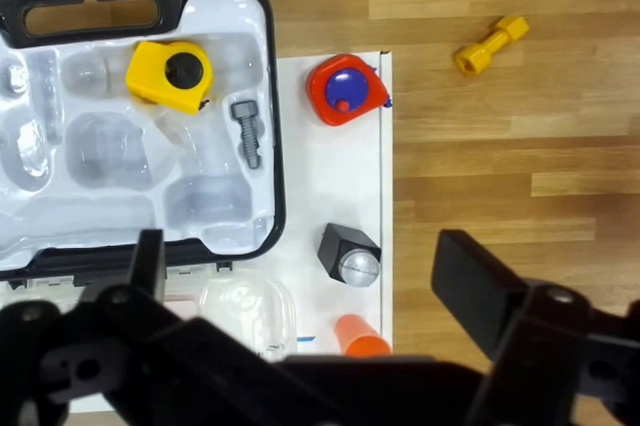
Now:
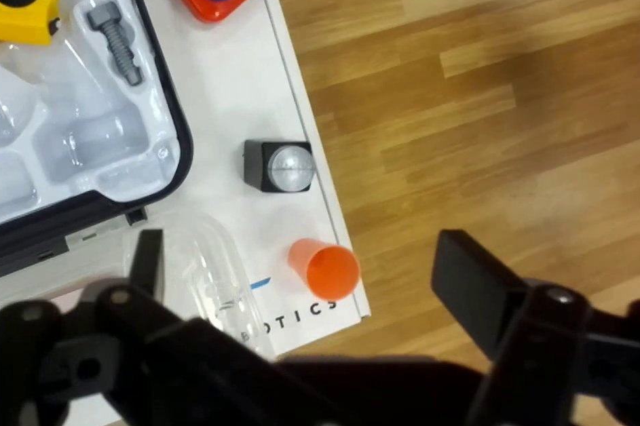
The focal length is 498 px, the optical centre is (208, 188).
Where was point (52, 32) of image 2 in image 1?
[200, 108]
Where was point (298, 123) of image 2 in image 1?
[378, 220]
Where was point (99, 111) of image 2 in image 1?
[218, 173]
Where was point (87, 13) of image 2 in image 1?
[232, 104]
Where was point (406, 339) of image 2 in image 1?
hidden
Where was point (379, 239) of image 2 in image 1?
[421, 320]
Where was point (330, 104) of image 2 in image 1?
[413, 193]
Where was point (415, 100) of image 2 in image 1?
[495, 208]
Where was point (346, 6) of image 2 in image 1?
[456, 110]
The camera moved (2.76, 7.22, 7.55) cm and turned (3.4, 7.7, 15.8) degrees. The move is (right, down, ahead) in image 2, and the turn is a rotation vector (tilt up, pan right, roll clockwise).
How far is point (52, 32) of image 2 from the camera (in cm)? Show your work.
Same point in image 1: (200, 108)
Lens distortion: small
Corrected for the turn = (200, 108) rotated by (-3.4, -7.7, -15.8) degrees = (116, 151)
Disparity in y = 151 - 32 = 119 px
Pixels from centre = 151 - 188 = -37 px
Depth = (focal length * move down - pixels from centre * move ahead) / disparity = (498 * 7.22 - (-37) * 7.55) / 119 = (3595.56 - (-279.35)) / 119 = 3874.91 / 119 = 32.6 cm
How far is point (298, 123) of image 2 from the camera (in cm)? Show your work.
Same point in image 1: (378, 220)
Lens distortion: small
Corrected for the turn = (378, 220) rotated by (-3.4, -7.7, -15.8) degrees = (313, 211)
Disparity in y = 211 - 123 = 88 px
Pixels from centre = 211 - 188 = 23 px
Depth = (focal length * move down - pixels from centre * move ahead) / disparity = (498 * 7.22 - 23 * 7.55) / 88 = (3595.56 - 173.65) / 88 = 3421.91 / 88 = 38.9 cm
